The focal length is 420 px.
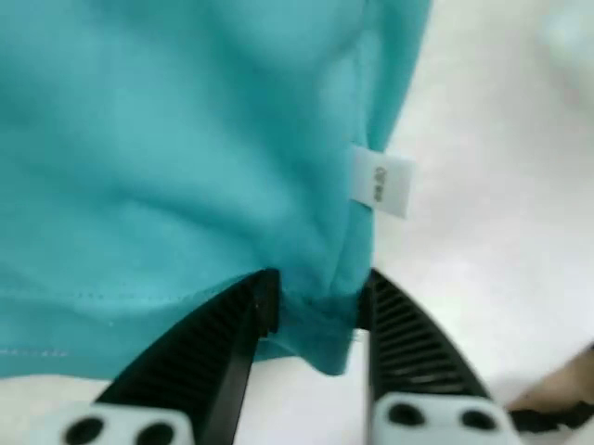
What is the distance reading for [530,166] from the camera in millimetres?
110

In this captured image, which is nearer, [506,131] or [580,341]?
[506,131]

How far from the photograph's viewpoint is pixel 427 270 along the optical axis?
0.123 m

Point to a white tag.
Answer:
(381, 183)

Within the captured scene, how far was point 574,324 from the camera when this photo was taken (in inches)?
5.43

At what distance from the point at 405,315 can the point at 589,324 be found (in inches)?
3.08

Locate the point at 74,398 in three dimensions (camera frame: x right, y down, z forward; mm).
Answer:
(-70, 56, 133)

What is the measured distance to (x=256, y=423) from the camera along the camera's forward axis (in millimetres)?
147

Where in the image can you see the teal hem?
[316, 320]

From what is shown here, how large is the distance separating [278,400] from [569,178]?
111mm

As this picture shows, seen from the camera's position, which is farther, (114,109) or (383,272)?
(383,272)

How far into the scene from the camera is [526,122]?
0.105 meters

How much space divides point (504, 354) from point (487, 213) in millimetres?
56

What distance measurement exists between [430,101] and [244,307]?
0.230 feet

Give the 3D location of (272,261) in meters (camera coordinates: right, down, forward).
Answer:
(-0.007, 0.012, 0.126)

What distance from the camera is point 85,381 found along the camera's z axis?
131 mm

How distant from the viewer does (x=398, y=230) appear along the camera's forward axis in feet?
0.380

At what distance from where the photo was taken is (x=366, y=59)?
0.097 meters

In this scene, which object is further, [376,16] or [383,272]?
[383,272]
